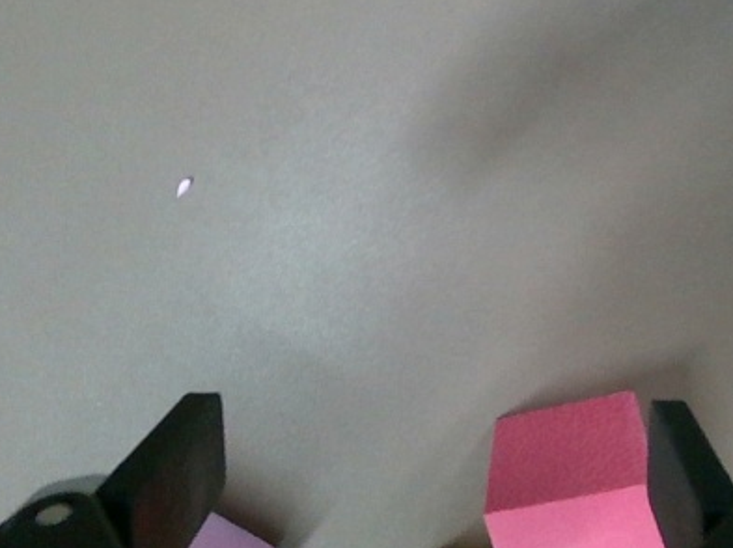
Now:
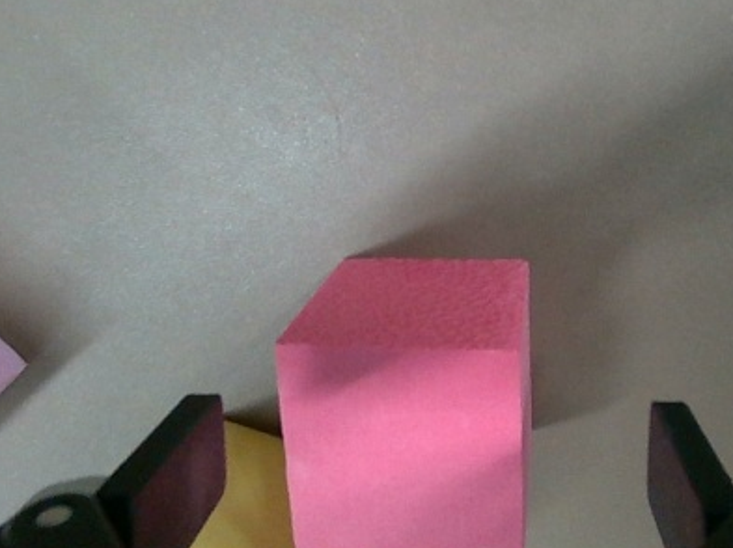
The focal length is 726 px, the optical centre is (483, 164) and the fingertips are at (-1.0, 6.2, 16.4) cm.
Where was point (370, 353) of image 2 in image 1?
[550, 507]
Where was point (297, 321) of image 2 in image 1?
[490, 490]
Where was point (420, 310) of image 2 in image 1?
[571, 460]
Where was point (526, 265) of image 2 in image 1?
[633, 395]
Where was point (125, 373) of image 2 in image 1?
[350, 540]
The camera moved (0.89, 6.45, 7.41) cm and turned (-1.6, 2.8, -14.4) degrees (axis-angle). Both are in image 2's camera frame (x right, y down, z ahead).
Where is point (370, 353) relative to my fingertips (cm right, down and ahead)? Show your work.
In image 1: (550, 507)
Lens distortion: small
Without the rotation = (550, 507) rotated by (1.6, -2.8, 14.4) degrees = (430, 484)
Parallax in y = 484 − 353 = 131 px
Pixels from centre = 484 − 164 = 320 px
Depth = (focal length × move down − pixels from centre × move ahead) / parallax = (726 × 6.45 − 320 × 7.41) / 131 = (4682.7 − 2371.2) / 131 = 2311.5 / 131 = 17.6 cm
Right of the camera = (x − centre x) × depth / focal length = (370 − 483) × 17.6 / 726 = -2.7 cm
Down from the camera = (y − centre y) × depth / focal length = (353 − 164) × 17.6 / 726 = 4.6 cm
Offset = (right, down, depth) − fingertips = (-2.7, 4.6, 17.6) − (-1.0, 6.2, 16.4) = (-1.7, -1.6, 1.2) cm
Between the fingers? maybe
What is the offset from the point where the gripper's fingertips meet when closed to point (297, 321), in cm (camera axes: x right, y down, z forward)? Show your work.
In image 1: (490, 490)
Lens distortion: small
Without the rotation = (490, 490) rotated by (1.6, -2.8, 14.4) degrees = (377, 454)
Parallax in y = 454 − 321 = 133 px
Pixels from centre = 454 − 164 = 290 px
Depth = (focal length × move down − pixels from centre × move ahead) / parallax = (726 × 6.45 − 290 × 7.41) / 133 = (4682.7 − 2148.9) / 133 = 2533.8 / 133 = 19.1 cm
Right of the camera = (x − centre x) × depth / focal length = (297 − 483) × 19.1 / 726 = -4.9 cm
Down from the camera = (y − centre y) × depth / focal length = (321 − 164) × 19.1 / 726 = 4.1 cm
Offset = (right, down, depth) − fingertips = (-4.9, 4.1, 19.1) − (-1.0, 6.2, 16.4) = (-3.9, -2.1, 2.7) cm
Between the fingers? no
